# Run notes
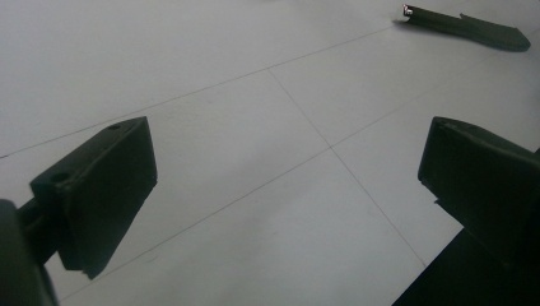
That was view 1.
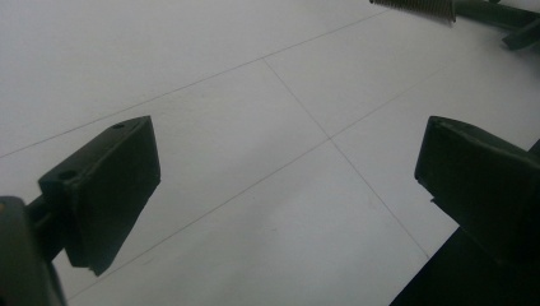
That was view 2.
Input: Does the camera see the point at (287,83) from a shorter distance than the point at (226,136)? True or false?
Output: false
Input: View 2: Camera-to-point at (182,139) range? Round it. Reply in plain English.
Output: It's roughly 19 centimetres from the lens.
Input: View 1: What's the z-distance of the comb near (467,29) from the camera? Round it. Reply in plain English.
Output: The camera is 35 centimetres from the comb near (467,29).
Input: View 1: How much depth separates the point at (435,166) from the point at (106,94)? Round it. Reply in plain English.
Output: 11 centimetres.
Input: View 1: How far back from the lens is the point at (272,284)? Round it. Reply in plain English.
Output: Somewhere near 16 centimetres.
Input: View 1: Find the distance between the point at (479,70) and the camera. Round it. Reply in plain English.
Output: It's about 33 centimetres away.
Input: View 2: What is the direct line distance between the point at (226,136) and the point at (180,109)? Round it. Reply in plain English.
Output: ~4 centimetres
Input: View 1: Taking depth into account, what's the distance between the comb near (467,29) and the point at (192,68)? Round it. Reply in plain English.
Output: I'd say 35 centimetres.
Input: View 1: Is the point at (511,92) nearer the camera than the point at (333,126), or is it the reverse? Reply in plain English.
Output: The point at (333,126), I think.
